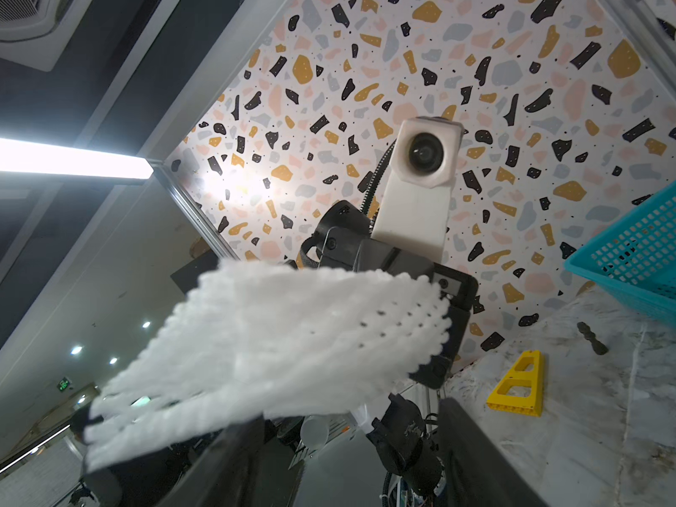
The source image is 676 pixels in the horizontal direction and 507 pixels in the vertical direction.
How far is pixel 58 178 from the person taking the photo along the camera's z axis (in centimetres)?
59.8

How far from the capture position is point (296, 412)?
8.4cm

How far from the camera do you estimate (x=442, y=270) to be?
0.559 ft

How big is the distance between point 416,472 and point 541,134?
758mm

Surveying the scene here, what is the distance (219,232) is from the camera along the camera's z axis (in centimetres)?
86.2

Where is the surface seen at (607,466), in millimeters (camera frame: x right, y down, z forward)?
(318, 234, 320)

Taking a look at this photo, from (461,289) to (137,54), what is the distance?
225.9 centimetres

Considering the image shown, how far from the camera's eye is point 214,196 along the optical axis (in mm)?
853

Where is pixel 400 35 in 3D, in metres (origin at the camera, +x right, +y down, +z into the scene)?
(0.151, -0.482, 0.664)

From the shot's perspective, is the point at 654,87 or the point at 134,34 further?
the point at 134,34

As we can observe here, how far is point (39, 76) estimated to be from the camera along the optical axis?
160.4 centimetres

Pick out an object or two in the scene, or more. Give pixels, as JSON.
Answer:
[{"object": "net", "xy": [276, 342]}]

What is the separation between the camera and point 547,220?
635 millimetres

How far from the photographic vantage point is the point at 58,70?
1.638 meters

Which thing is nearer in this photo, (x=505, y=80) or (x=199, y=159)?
(x=505, y=80)

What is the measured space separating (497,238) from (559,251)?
13.7 cm

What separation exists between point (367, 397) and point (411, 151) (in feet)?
0.402
